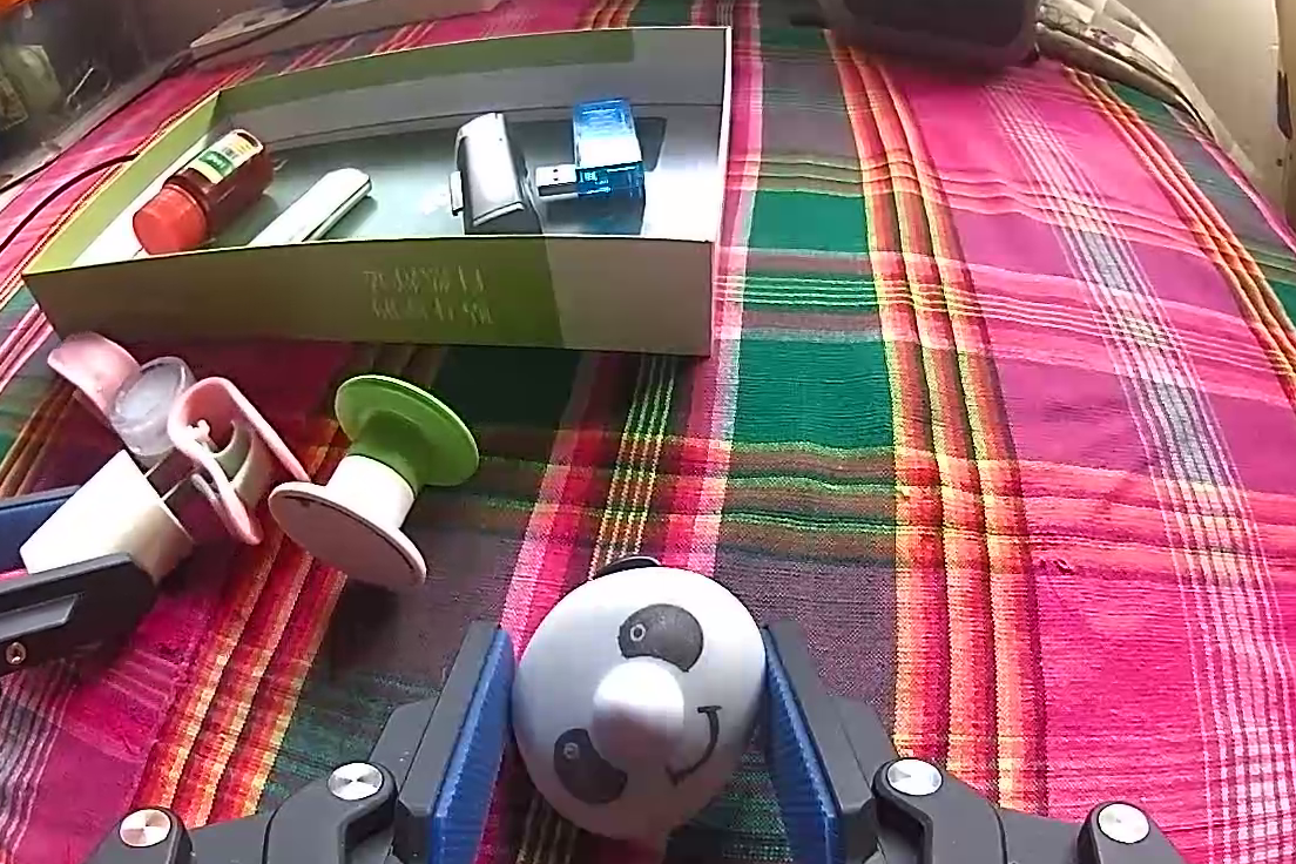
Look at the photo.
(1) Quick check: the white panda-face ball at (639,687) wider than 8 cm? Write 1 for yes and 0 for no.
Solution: 0
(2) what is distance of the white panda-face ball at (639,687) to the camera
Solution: Approximately 10.1 cm.
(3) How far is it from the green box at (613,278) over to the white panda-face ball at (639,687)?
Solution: My estimate is 9.5 cm.
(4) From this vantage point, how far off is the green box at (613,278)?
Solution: 16.1 cm, roughly.
